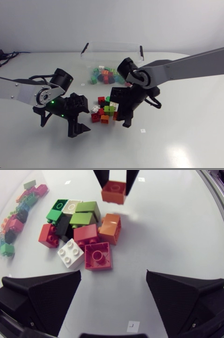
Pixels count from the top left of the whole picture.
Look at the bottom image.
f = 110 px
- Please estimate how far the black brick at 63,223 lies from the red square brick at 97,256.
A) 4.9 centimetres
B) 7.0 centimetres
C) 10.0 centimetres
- B
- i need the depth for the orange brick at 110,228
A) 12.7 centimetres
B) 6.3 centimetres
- A
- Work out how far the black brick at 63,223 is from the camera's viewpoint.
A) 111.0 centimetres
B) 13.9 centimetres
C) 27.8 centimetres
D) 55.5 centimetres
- B
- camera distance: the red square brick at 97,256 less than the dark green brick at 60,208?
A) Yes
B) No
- A
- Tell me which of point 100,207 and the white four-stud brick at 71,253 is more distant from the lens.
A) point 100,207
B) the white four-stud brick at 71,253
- A
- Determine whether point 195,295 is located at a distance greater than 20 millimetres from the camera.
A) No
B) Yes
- B
